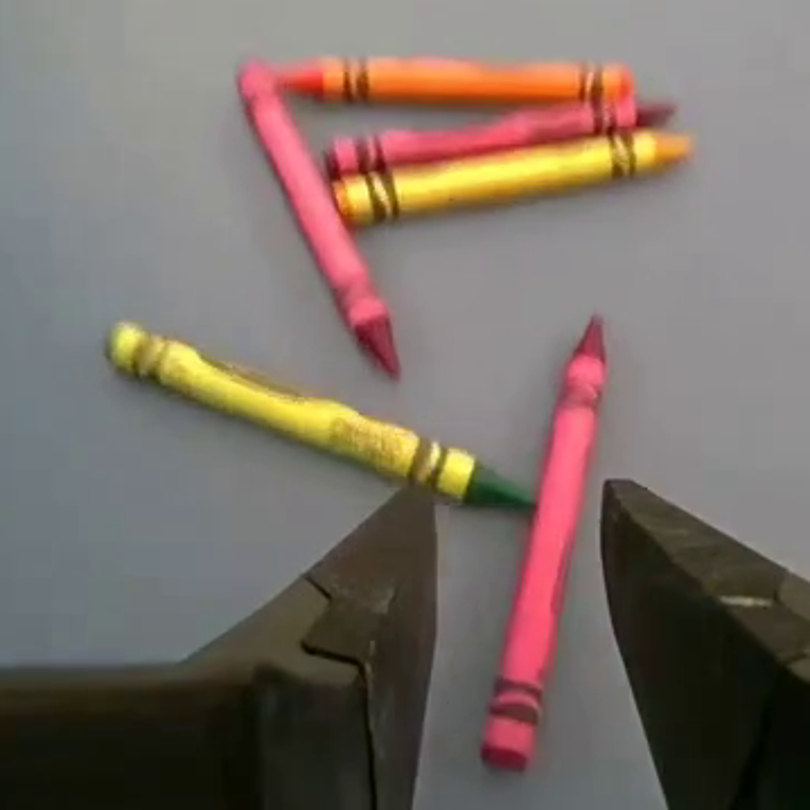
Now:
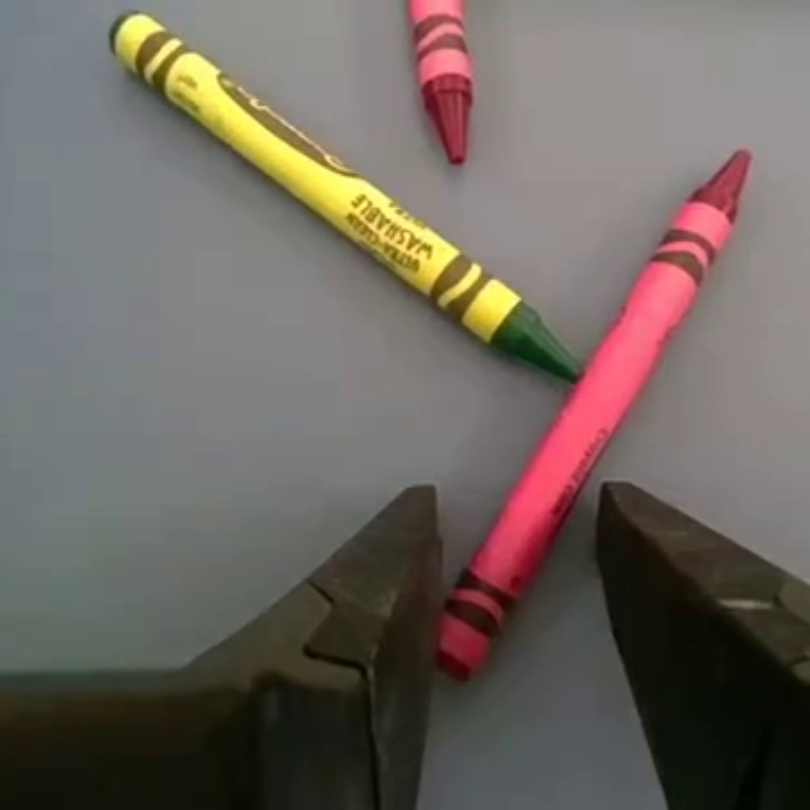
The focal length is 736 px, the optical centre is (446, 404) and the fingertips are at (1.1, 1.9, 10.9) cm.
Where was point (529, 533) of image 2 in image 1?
[539, 631]
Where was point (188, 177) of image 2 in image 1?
[189, 437]
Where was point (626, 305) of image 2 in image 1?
[552, 441]
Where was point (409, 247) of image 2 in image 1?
[383, 445]
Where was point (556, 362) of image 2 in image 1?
[514, 498]
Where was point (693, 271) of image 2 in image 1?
[592, 407]
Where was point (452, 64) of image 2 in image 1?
[374, 308]
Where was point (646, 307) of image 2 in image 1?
[568, 438]
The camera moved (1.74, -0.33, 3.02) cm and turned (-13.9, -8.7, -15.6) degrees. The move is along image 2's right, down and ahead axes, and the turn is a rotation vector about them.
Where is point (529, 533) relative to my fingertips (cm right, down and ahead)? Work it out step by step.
In image 1: (539, 631)
Lens distortion: small
With the camera's turn undone = (539, 631) rotated by (13.9, 8.7, 15.6) degrees = (607, 482)
Shift in x = 607 - 529 = 78 px
Pixels from centre = 607 - 446 = 161 px
Depth = (focal length * move right - pixels from centre * move ahead) / shift = (736 * 1.74 - 161 * 3.02) / 78 = (1280.64 - 486.22) / 78 = 794.42 / 78 = 10.2 cm
Right of the camera = (x - centre x) * depth / focal length = (529 - 446) * 10.2 / 736 = 1.2 cm
Down from the camera = (y - centre y) * depth / focal length = (533 - 404) * 10.2 / 736 = 1.8 cm
Offset = (right, down, depth) - fingertips = (1.2, 1.8, 10.2) - (1.1, 1.9, 10.9) = (0.1, -0.1, -0.7) cm
Between the fingers? yes
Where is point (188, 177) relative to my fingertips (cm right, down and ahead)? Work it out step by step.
In image 1: (189, 437)
Lens distortion: small
With the camera's turn undone = (189, 437) rotated by (13.9, 8.7, 15.6) degrees = (327, 205)
Shift in x = 327 - 188 = 139 px
Pixels from centre = 327 - 446 = -119 px
Depth = (focal length * move right - pixels from centre * move ahead) / shift = (736 * 1.74 - (-119) * 3.02) / 139 = (1280.64 - (-359.38)) / 139 = 1640.02 / 139 = 11.8 cm
Right of the camera = (x - centre x) * depth / focal length = (188 - 446) * 11.8 / 736 = -4.1 cm
Down from the camera = (y - centre y) * depth / focal length = (177 - 404) * 11.8 / 736 = -3.6 cm
Offset = (right, down, depth) - fingertips = (-4.1, -3.6, 11.8) - (1.1, 1.9, 10.9) = (-5.2, -5.5, 0.9) cm
Between the fingers? no
